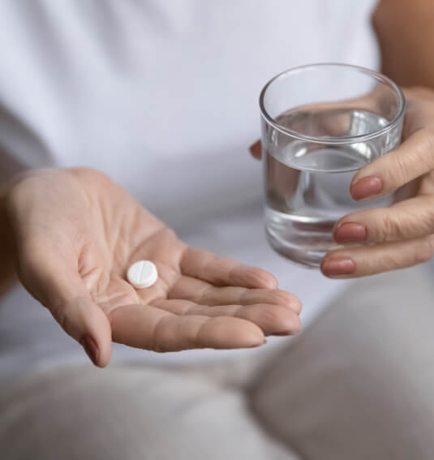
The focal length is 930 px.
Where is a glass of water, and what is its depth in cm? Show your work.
Position in the image: (321, 149)
Endpoints: (285, 256), (349, 65)
Span in pixels = √((349 - 285)² + (256 - 65)²) = 201 px
Physical span ≈ 10.4 cm
Distance = focal length × physical span / span in pixels = 930 × 10.4 / 201 = 48.1 cm
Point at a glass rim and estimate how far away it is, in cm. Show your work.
Position in the image: (335, 139)
Endpoints: (259, 101), (405, 106)
Span in pixels = √((405 - 259)² + (106 - 101)²) = 146 px
Physical span ≈ 6.9 cm
Distance = focal length × physical span / span in pixels = 930 × 6.9 / 146 = 44.0 cm
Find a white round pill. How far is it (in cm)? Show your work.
Position in the image: (142, 274)
Endpoints: (127, 278), (156, 269)
Span in pixels = √((156 - 127)² + (278 - 269)²) = 30 px
Physical span ≈ 1.5 cm
Distance = focal length × physical span / span in pixels = 930 × 1.5 / 30 = 46.5 cm
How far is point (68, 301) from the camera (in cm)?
39.9
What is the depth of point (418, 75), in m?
0.599
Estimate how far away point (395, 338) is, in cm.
55.3
